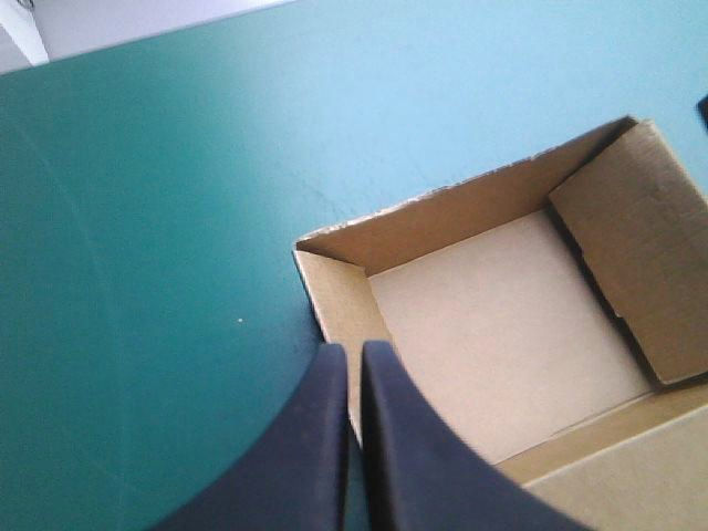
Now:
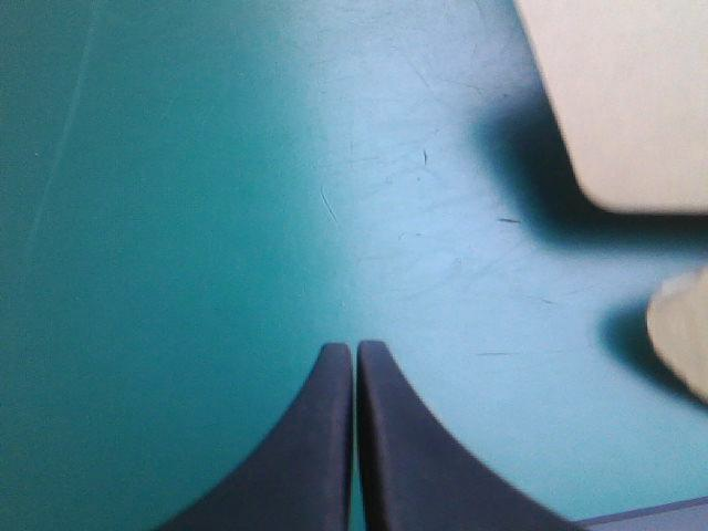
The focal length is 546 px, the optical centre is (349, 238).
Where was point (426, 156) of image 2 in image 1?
out of view
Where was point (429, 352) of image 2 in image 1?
out of view
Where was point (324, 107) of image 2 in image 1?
out of view
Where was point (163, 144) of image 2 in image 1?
out of view
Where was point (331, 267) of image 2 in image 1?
out of view
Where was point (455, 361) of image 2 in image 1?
out of view
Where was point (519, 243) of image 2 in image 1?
out of view
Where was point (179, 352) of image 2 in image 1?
out of view
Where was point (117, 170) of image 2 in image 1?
out of view
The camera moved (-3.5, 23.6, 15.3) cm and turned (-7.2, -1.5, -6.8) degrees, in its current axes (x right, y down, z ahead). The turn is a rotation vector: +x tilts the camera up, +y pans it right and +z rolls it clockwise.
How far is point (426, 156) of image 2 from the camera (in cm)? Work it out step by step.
Same point in image 1: out of view, so can't triangulate
Depth by eye ≈ 26.7 cm
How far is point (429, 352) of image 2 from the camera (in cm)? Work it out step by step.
Same point in image 1: out of view, so can't triangulate
Depth by eye ≈ 23.9 cm
